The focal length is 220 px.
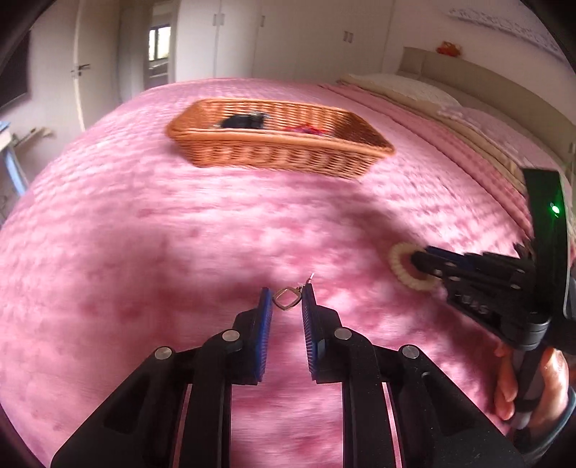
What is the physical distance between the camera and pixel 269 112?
0.35 metres

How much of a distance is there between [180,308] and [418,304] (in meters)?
0.18

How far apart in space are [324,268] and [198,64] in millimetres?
2135

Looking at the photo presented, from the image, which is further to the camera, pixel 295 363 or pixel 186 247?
pixel 186 247

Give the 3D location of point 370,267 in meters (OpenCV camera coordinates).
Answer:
(0.071, 0.025, 0.181)

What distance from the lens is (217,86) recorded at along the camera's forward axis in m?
0.78

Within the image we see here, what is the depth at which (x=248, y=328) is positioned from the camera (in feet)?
0.27

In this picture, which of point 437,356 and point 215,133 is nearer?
point 437,356

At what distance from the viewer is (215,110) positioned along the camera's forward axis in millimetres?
331

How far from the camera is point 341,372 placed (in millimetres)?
67

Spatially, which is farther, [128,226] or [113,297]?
[128,226]

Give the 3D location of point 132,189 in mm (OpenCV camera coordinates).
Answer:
(-184, -58, 211)

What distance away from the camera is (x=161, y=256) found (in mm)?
156

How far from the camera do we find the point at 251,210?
0.21m

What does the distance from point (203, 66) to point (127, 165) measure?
1.91m

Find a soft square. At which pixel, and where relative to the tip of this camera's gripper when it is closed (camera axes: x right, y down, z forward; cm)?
(286, 299), offset (-0.1, 0.7, 1.7)

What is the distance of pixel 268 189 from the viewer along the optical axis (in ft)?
0.79

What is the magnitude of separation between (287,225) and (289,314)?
0.09 m
